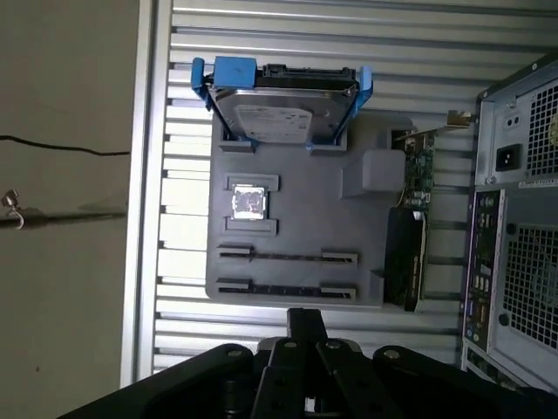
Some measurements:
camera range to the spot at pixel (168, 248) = 38 centimeters.
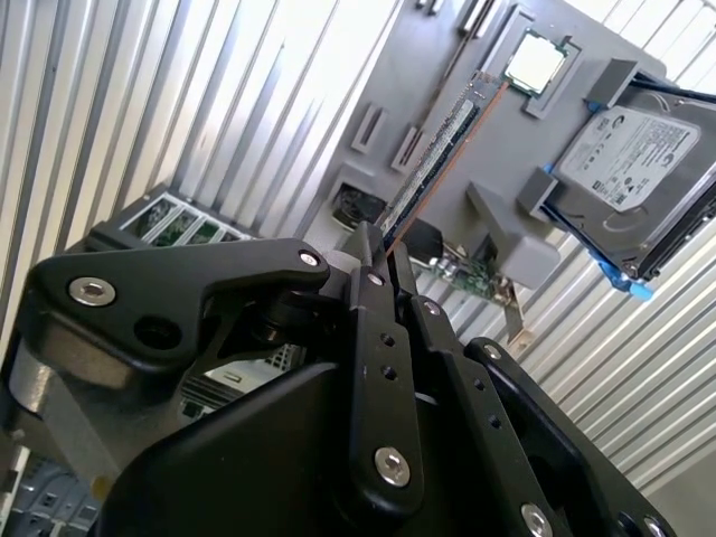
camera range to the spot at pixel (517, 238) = 27 centimeters.
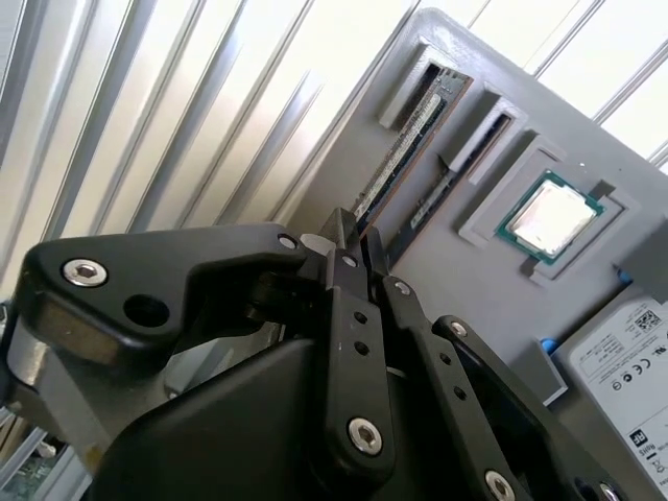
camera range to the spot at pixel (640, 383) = 19 centimeters.
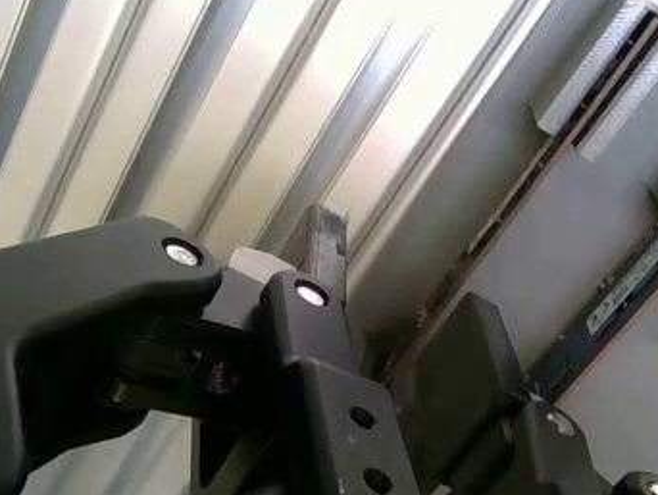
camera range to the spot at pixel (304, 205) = 20 centimeters.
